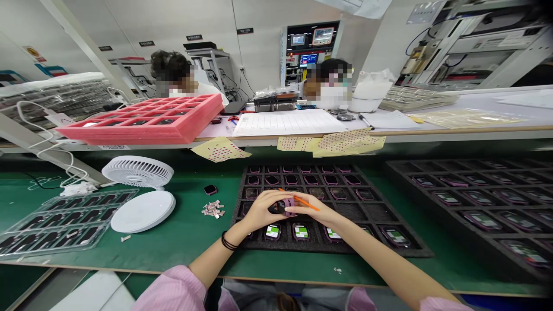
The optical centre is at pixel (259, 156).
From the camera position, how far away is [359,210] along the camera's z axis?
384 mm

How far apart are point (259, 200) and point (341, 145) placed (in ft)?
0.989

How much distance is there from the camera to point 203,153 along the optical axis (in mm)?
448

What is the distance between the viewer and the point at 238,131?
15.51 inches

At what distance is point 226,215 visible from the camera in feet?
1.355

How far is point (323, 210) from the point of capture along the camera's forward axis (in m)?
0.284

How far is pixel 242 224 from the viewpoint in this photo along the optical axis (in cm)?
30.5

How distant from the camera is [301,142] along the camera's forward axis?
1.281 feet

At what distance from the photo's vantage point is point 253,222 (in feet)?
0.994

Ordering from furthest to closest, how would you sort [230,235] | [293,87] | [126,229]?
[293,87]
[126,229]
[230,235]

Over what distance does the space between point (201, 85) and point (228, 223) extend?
1.209 m

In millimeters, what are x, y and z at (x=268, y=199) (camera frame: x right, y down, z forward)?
(21, 130, 316)

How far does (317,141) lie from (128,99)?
2.743ft

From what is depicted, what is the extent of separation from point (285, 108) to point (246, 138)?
0.356 m

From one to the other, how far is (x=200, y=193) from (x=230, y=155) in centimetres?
22.1

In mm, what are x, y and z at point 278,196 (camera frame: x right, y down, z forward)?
(46, 123, 320)

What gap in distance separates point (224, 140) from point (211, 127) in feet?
0.347

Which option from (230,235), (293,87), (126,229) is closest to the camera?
(230,235)

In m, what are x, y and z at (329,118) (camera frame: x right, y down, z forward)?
(0.221, -0.161, 0.432)

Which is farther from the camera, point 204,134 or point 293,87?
point 293,87

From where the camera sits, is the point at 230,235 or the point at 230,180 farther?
the point at 230,180

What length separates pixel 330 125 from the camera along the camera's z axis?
1.262 feet
